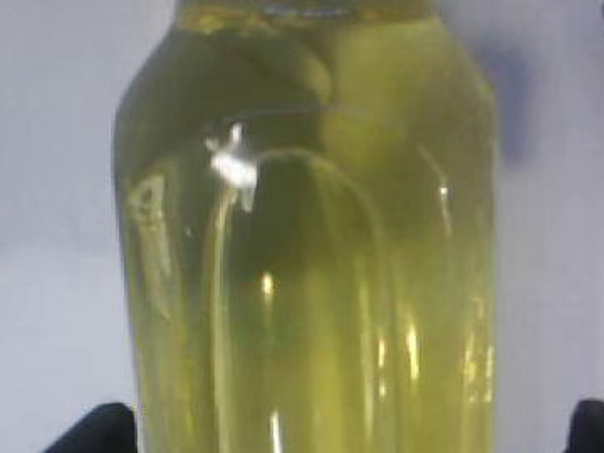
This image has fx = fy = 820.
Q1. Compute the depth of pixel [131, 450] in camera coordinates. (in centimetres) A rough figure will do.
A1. 12 centimetres

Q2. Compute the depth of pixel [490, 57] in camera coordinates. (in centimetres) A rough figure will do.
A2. 17 centimetres

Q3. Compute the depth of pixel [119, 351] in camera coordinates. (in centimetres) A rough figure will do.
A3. 19 centimetres

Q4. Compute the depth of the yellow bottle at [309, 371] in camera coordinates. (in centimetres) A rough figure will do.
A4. 13 centimetres

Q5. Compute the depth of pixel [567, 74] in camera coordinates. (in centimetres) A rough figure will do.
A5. 16 centimetres

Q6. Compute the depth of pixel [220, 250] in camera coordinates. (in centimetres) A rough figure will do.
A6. 12 centimetres

